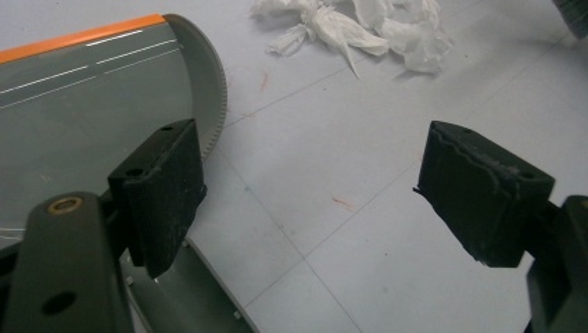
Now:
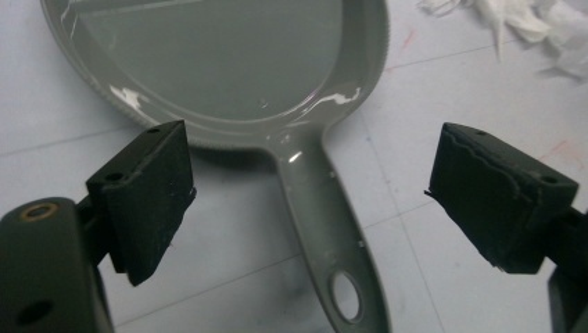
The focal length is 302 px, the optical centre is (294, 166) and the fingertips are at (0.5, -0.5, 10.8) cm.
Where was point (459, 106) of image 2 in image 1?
[334, 127]
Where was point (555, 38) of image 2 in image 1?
[395, 47]
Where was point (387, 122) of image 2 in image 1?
[263, 166]
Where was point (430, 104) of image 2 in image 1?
[304, 134]
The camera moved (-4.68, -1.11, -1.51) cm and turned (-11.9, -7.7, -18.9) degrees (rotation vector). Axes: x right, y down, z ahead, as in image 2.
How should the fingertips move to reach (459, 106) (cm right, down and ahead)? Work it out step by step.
Same point in image 1: (334, 127)
Lens distortion: small
With the camera's turn undone = (334, 127) rotated by (11.9, 7.7, 18.9) degrees = (401, 83)
Parallax in x = 401 - 459 = -58 px
Pixels from centre = 401 - 294 = 107 px
Depth = (focal length * move right - pixels from centre * move ahead) / parallax = (302 * (-4.68) - 107 * (-1.51)) / (-58) = (-1413.36 - (-161.57)) / (-58) = -1251.79 / (-58) = 21.6 cm
Right of the camera = (x - centre x) * depth / focal length = (459 - 294) * 21.6 / 302 = 11.8 cm
Down from the camera = (y - centre y) * depth / focal length = (106 - 166) * 21.6 / 302 = -4.3 cm
Offset = (right, down, depth) - fingertips = (11.8, -4.3, 21.6) - (0.5, -0.5, 10.8) = (11.3, -3.8, 10.8) cm
If I closed now, would that point be between the fingertips? no
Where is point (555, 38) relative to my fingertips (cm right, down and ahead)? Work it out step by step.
Same point in image 1: (395, 47)
Lens distortion: small
With the camera's turn undone = (395, 47) rotated by (11.9, 7.7, 18.9) degrees = (507, 12)
Parallax in x = 507 - 555 = -48 px
Pixels from centre = 507 - 294 = 213 px
Depth = (focal length * move right - pixels from centre * move ahead) / parallax = (302 * (-4.68) - 213 * (-1.51)) / (-48) = (-1413.36 - (-321.63)) / (-48) = -1091.73 / (-48) = 22.7 cm
Right of the camera ~ 19.8 cm
Down from the camera ~ -9.8 cm
Offset = (right, down, depth) - fingertips = (19.8, -9.8, 22.7) - (0.5, -0.5, 10.8) = (19.3, -9.3, 11.9) cm
If I closed now, would that point be between the fingertips? no
